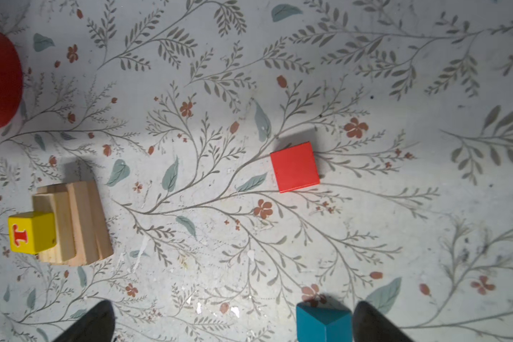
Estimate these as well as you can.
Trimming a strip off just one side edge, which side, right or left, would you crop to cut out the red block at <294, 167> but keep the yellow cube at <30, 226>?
right
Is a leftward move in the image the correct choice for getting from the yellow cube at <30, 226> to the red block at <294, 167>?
no
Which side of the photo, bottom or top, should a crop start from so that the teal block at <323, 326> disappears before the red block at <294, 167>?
bottom
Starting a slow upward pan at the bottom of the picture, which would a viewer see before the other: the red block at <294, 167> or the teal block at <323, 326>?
the teal block
